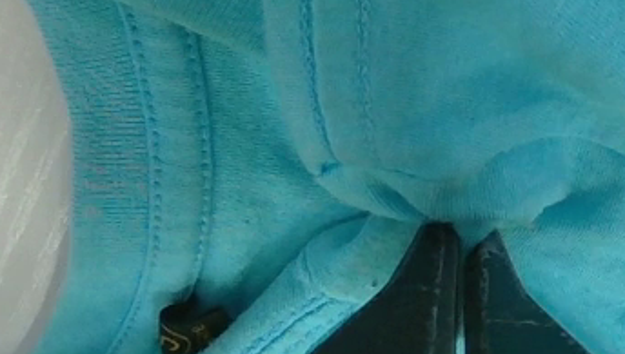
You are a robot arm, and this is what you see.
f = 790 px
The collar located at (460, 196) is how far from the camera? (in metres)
0.133
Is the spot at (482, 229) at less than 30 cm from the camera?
Yes
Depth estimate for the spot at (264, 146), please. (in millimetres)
139
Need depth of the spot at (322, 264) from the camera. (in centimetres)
14.9
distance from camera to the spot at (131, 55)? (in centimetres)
13.0
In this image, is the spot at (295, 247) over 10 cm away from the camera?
Yes
